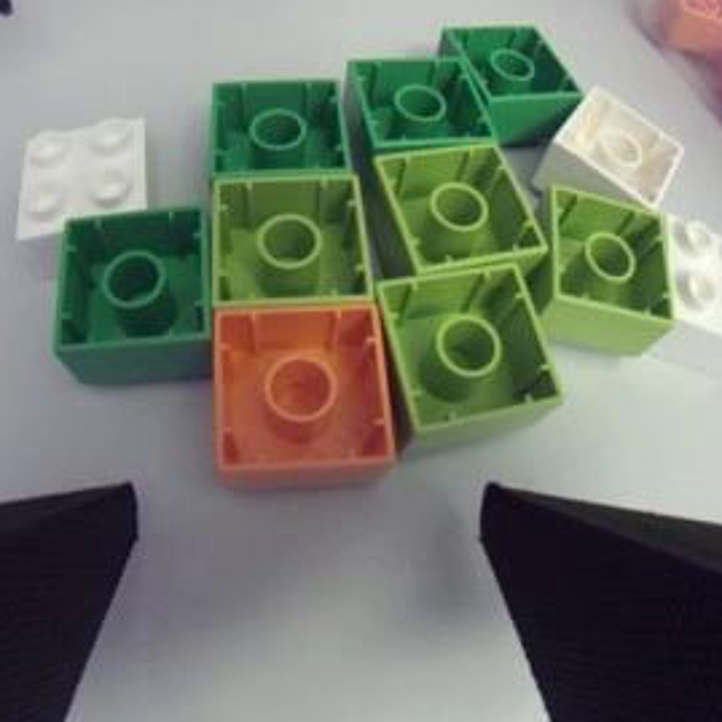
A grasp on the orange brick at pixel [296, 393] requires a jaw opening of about 3.2 cm.
